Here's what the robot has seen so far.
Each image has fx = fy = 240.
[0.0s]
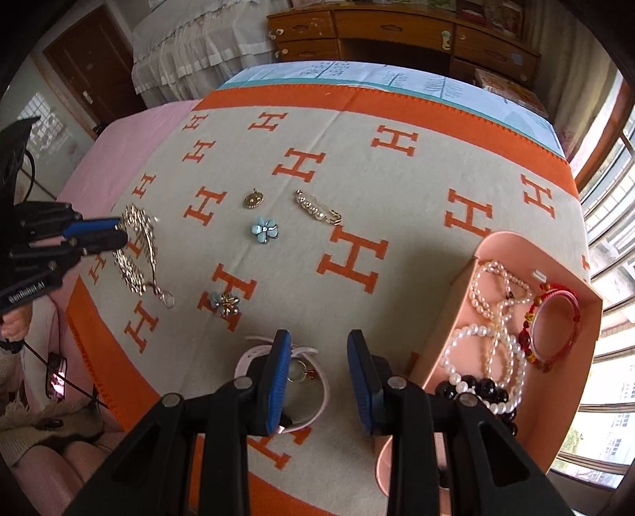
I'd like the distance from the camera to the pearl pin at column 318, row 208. 7.9in
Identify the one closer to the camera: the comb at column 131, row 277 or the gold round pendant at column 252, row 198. the comb
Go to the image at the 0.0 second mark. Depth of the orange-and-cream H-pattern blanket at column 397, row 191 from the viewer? 7.8in
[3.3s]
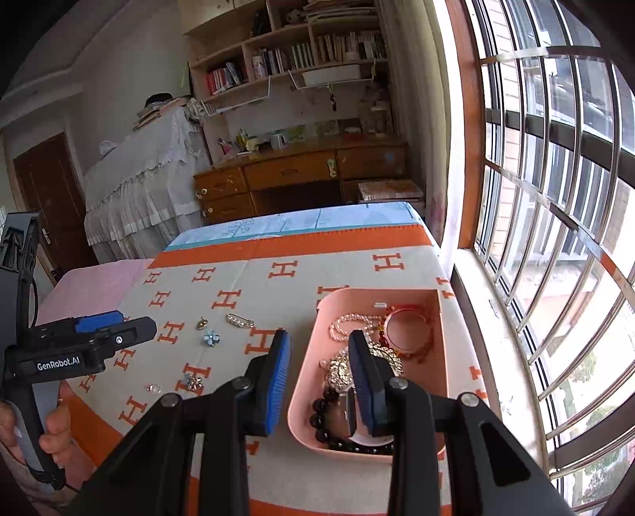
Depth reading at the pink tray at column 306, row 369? 8.2in
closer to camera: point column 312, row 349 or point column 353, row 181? point column 312, row 349
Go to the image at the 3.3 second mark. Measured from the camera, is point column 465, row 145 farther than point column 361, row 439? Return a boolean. true
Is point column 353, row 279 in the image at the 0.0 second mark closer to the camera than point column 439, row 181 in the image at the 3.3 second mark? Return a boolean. true
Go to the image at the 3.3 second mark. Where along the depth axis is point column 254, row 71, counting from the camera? 40.5in
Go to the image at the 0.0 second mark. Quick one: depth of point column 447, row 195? 7.4in
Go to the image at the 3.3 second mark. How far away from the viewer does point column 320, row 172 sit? 44.1in
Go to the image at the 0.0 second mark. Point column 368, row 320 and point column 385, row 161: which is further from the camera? point column 385, row 161
